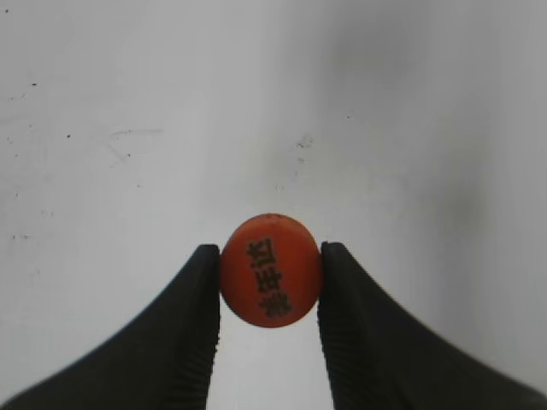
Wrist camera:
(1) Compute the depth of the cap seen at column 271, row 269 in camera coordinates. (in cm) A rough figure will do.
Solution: 11 cm
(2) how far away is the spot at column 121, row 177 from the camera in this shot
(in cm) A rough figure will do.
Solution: 23 cm
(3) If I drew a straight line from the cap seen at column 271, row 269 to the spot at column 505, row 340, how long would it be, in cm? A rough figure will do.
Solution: 16 cm
